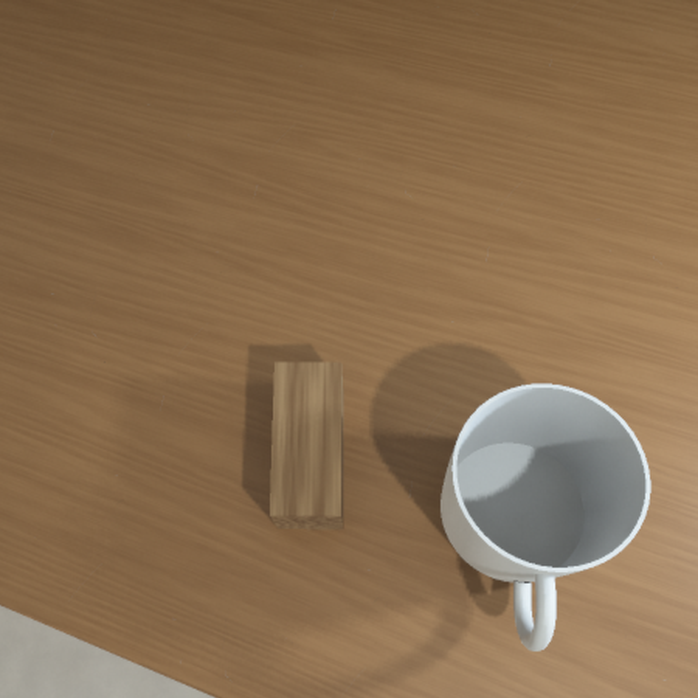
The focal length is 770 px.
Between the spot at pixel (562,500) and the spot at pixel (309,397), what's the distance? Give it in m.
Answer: Approx. 0.176m
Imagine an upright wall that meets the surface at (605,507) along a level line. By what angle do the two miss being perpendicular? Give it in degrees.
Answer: Approx. 88°
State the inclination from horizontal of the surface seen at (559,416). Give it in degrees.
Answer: Approx. 88°
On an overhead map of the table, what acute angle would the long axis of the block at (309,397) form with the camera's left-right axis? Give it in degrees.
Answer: Approx. 90°
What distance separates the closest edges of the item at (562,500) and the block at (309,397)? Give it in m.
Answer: Approx. 0.061m
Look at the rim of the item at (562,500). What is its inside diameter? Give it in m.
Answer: Approx. 0.095m
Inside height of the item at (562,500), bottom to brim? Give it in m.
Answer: Approx. 0.102m
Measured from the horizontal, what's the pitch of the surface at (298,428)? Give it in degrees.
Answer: Approx. 0°
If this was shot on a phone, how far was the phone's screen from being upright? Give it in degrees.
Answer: Approx. 68°
